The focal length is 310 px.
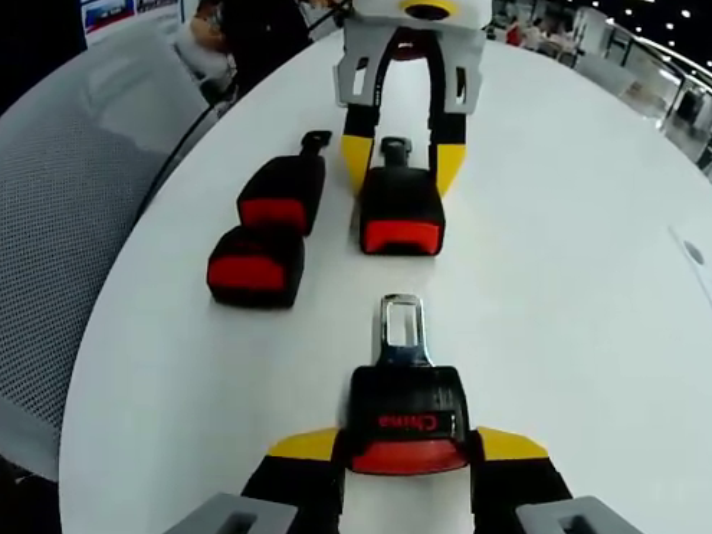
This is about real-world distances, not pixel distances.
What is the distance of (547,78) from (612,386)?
87.7 centimetres

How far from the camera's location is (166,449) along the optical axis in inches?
4.54

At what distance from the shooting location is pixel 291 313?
167 mm

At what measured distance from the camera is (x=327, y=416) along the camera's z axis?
0.131 m

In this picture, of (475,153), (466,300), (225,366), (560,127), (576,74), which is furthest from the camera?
(576,74)

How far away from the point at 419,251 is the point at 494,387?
3.57 inches

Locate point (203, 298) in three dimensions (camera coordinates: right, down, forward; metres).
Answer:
(-0.097, 0.018, 0.175)

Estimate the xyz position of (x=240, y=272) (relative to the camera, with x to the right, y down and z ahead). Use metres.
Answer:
(-0.061, 0.002, 0.153)

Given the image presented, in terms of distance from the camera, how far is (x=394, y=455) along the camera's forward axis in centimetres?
9.7

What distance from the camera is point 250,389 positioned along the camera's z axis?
0.139 m

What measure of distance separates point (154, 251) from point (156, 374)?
0.104m

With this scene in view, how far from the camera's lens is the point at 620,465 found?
0.093 m

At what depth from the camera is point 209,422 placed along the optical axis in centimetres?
12.7

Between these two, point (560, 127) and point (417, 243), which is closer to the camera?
point (417, 243)

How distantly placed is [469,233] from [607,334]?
0.123m

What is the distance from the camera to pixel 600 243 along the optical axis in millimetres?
200

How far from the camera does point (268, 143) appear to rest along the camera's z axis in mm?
296

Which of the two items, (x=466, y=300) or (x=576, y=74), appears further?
(x=576, y=74)

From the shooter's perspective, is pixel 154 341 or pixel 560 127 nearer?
pixel 154 341

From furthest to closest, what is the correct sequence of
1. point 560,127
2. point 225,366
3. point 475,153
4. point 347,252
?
1. point 560,127
2. point 475,153
3. point 347,252
4. point 225,366

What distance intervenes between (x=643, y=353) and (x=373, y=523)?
0.204m

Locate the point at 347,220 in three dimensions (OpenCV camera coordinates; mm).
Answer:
(-6, -32, 213)

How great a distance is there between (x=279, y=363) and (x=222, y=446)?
0.178 feet
